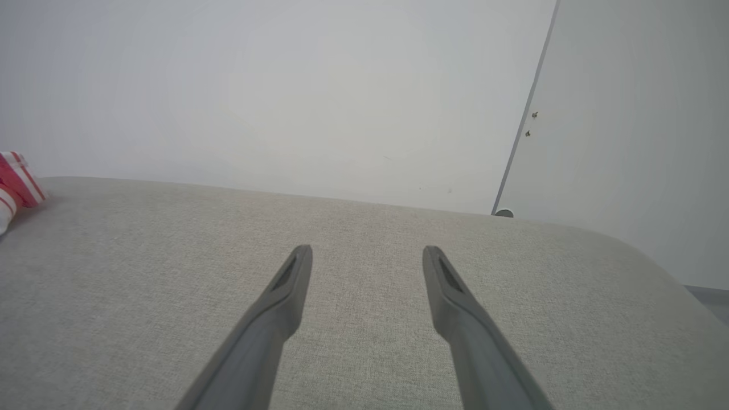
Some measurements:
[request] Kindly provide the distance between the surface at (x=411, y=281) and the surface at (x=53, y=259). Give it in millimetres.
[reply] 362 millimeters
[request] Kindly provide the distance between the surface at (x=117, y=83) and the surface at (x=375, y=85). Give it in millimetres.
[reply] 538 millimeters
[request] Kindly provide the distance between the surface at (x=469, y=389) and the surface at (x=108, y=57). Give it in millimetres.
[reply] 798 millimeters
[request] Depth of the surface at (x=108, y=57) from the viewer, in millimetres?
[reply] 548 millimeters
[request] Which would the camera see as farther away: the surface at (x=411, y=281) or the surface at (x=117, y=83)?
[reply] The surface at (x=117, y=83)
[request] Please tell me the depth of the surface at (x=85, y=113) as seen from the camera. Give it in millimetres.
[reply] 608 millimeters
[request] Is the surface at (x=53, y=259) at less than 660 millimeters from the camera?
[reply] Yes
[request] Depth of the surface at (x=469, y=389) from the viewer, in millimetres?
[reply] 67 millimeters
